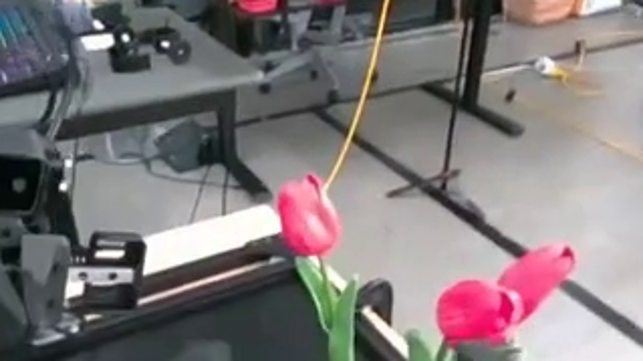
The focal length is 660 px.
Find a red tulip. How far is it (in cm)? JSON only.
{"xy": [309, 216], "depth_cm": 39.6}
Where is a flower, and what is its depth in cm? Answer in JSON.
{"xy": [478, 307], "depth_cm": 30.0}
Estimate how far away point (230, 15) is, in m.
2.42
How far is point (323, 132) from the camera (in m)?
3.31
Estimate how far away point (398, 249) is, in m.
2.44
